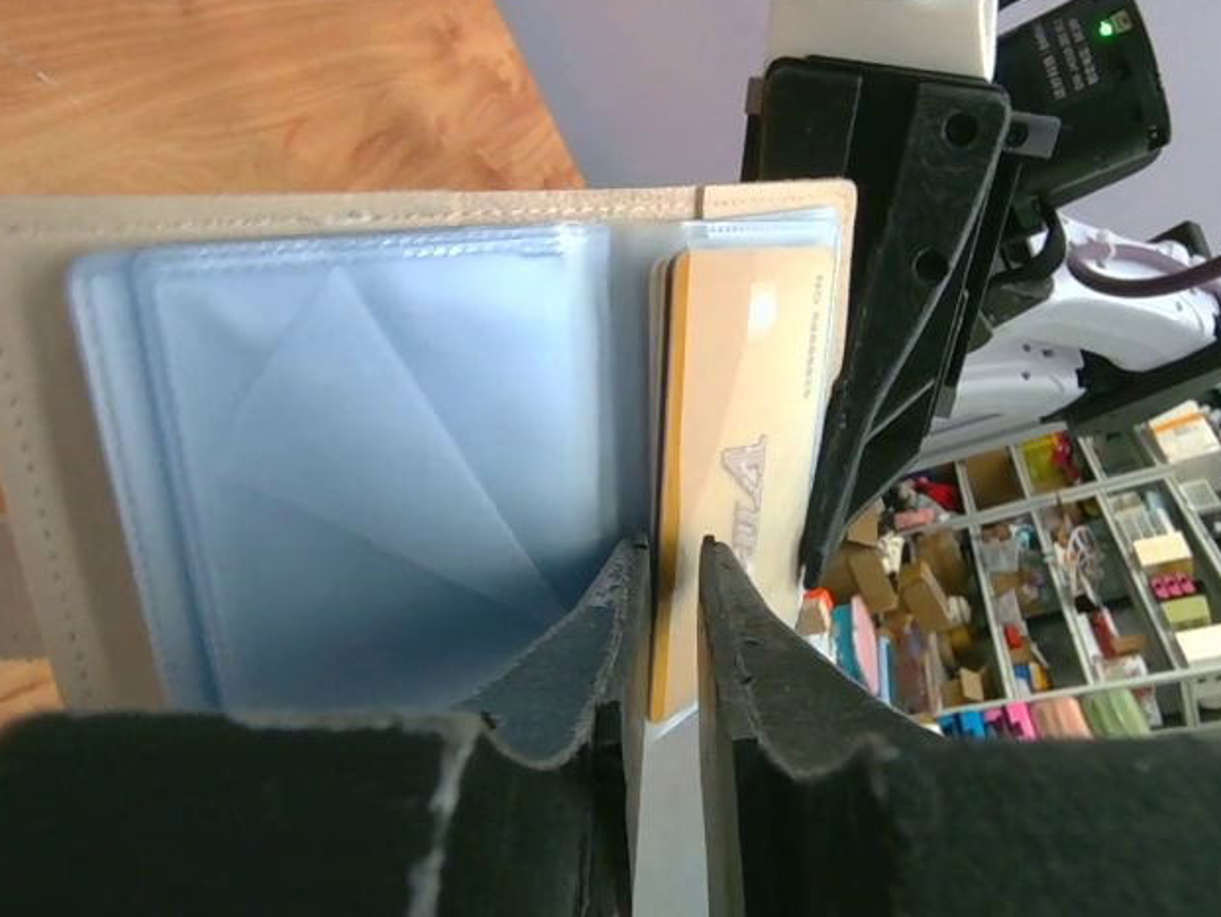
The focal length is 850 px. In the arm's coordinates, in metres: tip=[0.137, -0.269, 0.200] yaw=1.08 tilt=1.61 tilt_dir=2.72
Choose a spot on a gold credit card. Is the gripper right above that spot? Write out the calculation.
Gold credit card: pixel (752, 297)
Spot straight below the gripper: (14, 760)
Error right in the picture: about -0.025 m, after correcting for the viewing angle (in raw pixels, the point is right of the landing spot)
Error up in the picture: about 0.026 m
Picture right, in the arm's axes = (cos(yaw), sin(yaw)) = (cos(1.08), sin(1.08)) = (0.471, 0.882)
Picture up, in the arm's axes = (-sin(yaw), cos(yaw)) = (-0.882, 0.471)
Move = error right * picture right + error up * picture up = -0.025 * (0.471, 0.882) + 0.026 * (-0.882, 0.471) = (-0.035, -0.010) m
Goal = tip + move = (0.137, -0.269) + (-0.035, -0.010) = (0.102, -0.279) m
Length of the move = sqrt((-0.035)^2 + (-0.010)^2) = 0.036 m
Lined up (within 0.02 m)? 0.036 >= 0.02, so no
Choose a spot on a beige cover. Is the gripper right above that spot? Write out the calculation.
Beige cover: pixel (6, 240)
Spot straight below the gripper: (14, 760)
Error right in the picture: about -0.097 m
Error up in the picture: about -0.016 m, after correcting for the viewing angle (in raw pixels, the point is above the landing spot)
Picture right, in the arm's axes = (cos(yaw), sin(yaw)) = (cos(1.08), sin(1.08)) = (0.471, 0.882)
Picture up, in the arm's axes = (-sin(yaw), cos(yaw)) = (-0.882, 0.471)
Move = error right * picture right + error up * picture up = -0.097 * (0.471, 0.882) + (-0.016) * (-0.882, 0.471) = (-0.032, -0.093) m
Goal = tip + move = (0.137, -0.269) + (-0.032, -0.093) = (0.105, -0.362) m
Length of the move = sqrt((-0.032)^2 + (-0.093)^2) = 0.098 m
Lined up (within 0.02 m)? 0.098 >= 0.02, so no
